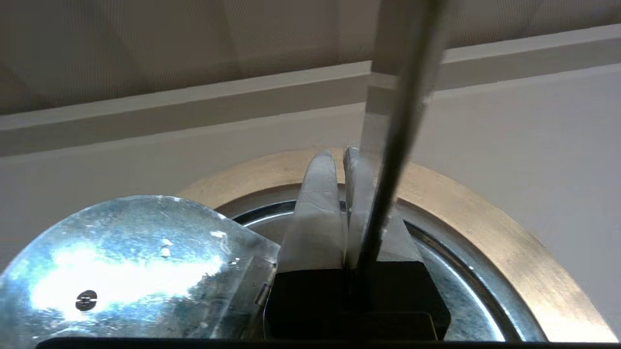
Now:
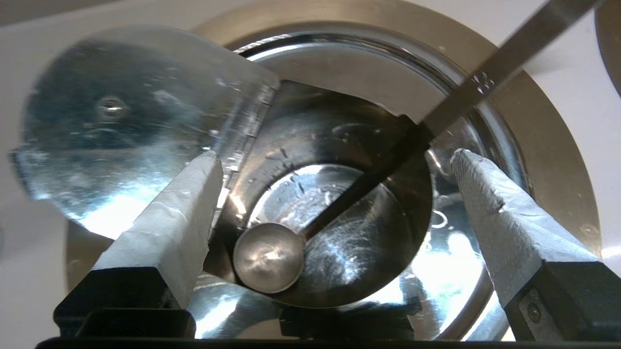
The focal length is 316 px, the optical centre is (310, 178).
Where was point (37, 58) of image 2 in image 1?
[54, 196]
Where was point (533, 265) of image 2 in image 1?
on the gripper
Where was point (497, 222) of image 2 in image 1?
on the gripper
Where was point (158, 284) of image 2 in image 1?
on the gripper
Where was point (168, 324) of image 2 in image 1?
on the gripper
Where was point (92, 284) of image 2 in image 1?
on the gripper
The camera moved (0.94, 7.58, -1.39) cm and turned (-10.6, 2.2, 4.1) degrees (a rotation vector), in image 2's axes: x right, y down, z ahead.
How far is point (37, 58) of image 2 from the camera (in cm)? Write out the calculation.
Same point in image 1: (54, 196)
Lens distortion: small
With the camera's turn undone = (54, 196) rotated by (10.6, -2.2, -4.1) degrees = (33, 156)
Shift in y = 156 - 58 = 98 px
Pixels from centre = 156 - 178 = -22 px
Depth = (focal length * move down - pixels from centre * move ahead) / shift = (316 * 7.58 - (-22) * (-1.39)) / 98 = (2395.28 - 30.58) / 98 = 2364.7 / 98 = 24.1 cm
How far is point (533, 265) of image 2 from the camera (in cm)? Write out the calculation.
Same point in image 1: it moves with the camera, so can't triangulate
Depth by eye ≈ 6.1 cm
